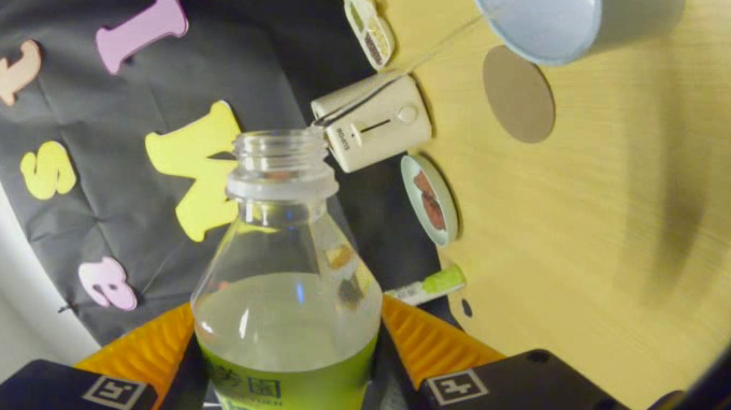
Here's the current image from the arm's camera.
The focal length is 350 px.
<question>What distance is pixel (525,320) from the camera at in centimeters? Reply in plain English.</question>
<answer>Approximately 53.5 cm.</answer>
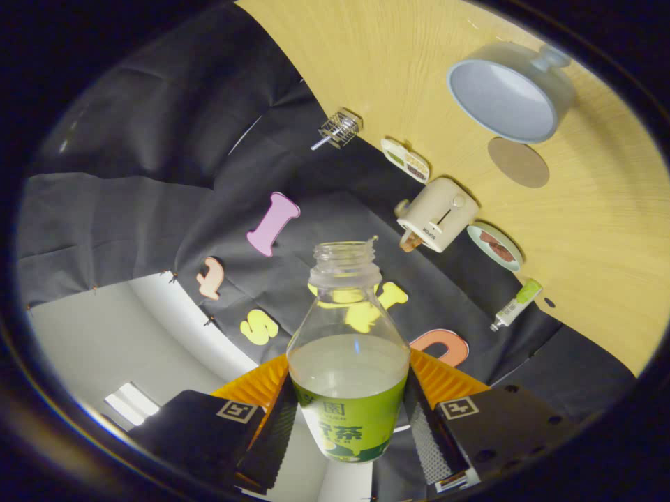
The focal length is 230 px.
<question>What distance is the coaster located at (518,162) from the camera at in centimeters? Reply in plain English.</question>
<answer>Approximately 25.1 cm.</answer>
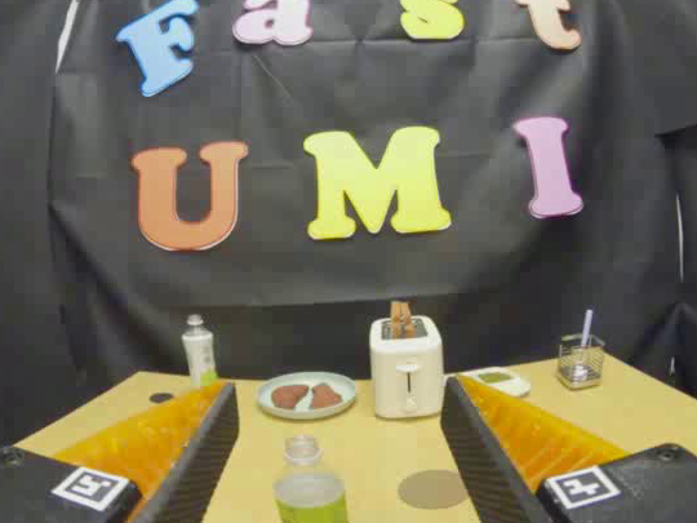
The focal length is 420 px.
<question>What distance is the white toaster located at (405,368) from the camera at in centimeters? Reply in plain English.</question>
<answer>Approximately 67.8 cm.</answer>
